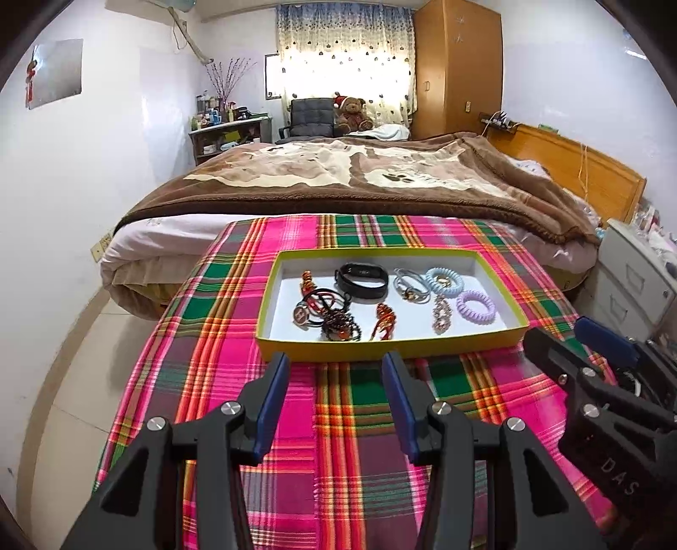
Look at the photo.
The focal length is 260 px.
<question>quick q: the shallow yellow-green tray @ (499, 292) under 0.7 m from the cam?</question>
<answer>Yep.</answer>
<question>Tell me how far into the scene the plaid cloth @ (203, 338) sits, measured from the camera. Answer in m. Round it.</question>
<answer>0.25 m.</answer>
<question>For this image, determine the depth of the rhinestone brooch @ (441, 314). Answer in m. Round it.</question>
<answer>0.28 m.</answer>
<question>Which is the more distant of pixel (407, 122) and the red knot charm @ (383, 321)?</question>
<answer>Pixel (407, 122).</answer>
